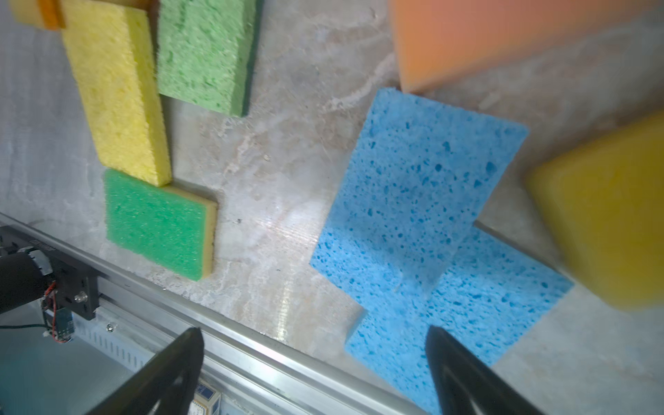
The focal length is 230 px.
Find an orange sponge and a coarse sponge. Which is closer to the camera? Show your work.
Orange sponge: at (453, 36), depth ≈ 10.5 cm
Coarse sponge: at (160, 221), depth ≈ 20.6 cm
Compare the depths: 10.5 < 20.6
Closer to the camera: orange sponge
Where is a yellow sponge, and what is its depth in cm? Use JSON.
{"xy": [107, 39], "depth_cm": 15.9}
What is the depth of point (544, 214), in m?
0.118
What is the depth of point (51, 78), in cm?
24.6
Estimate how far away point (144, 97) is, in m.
0.174
